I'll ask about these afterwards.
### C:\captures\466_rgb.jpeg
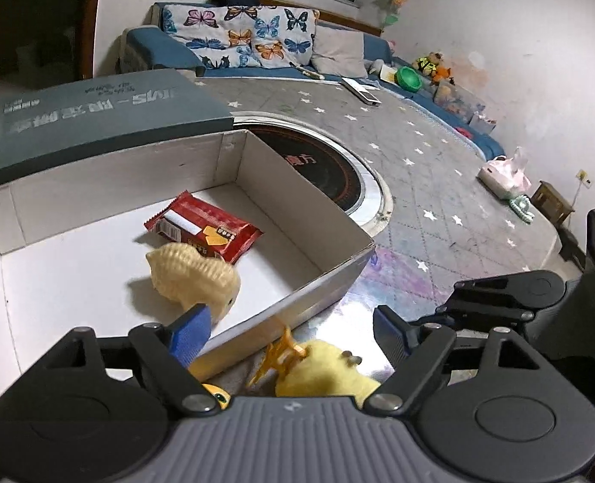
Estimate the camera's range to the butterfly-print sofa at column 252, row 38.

About 172.6 cm.

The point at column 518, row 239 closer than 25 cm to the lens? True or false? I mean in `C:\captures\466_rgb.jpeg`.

False.

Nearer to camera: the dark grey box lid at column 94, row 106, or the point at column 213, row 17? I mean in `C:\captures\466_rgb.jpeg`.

The dark grey box lid at column 94, row 106.

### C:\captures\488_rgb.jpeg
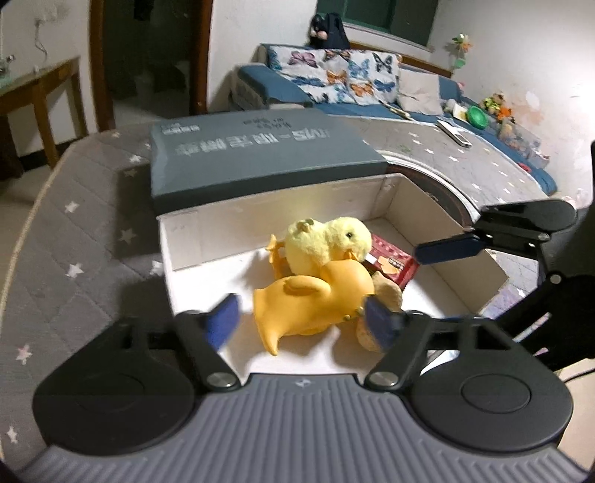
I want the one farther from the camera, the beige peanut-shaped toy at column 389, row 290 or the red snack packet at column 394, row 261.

The red snack packet.

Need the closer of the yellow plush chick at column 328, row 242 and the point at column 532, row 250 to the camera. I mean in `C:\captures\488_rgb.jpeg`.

The point at column 532, row 250.

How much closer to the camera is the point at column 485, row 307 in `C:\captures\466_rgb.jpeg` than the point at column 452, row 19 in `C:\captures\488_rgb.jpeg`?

209.3 cm.

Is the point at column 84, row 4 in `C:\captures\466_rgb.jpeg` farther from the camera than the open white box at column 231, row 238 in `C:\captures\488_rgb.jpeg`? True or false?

True.

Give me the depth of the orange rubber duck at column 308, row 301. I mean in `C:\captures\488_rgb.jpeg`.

About 18.6 cm.

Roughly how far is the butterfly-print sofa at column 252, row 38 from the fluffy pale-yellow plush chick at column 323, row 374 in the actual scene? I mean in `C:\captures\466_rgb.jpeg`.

About 209.8 cm.

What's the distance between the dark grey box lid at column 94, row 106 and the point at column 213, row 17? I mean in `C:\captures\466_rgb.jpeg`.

About 172.9 cm.

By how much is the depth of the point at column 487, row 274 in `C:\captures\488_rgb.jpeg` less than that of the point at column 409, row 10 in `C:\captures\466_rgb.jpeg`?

224.8 cm.

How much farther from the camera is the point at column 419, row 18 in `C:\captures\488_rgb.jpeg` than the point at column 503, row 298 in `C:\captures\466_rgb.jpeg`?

229.7 cm.

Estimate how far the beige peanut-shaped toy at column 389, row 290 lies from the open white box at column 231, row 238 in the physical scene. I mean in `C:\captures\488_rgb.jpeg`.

About 14.9 cm.

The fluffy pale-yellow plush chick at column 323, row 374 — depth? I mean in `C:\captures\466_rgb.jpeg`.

About 16.5 cm.

